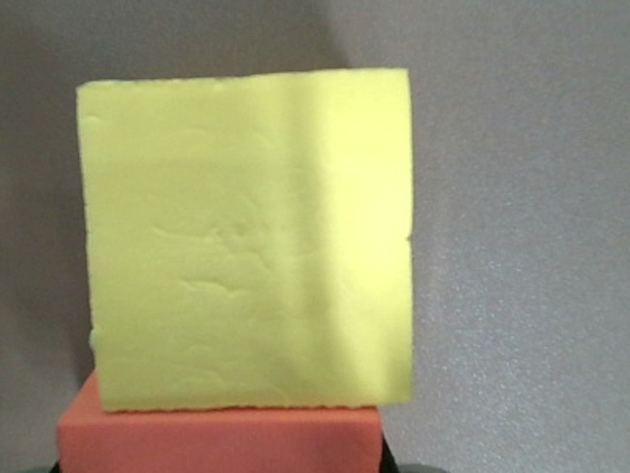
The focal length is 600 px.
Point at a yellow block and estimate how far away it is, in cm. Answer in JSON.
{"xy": [248, 201], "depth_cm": 11.0}
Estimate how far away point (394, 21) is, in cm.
15.8
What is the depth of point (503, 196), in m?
0.162
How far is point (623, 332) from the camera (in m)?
0.166
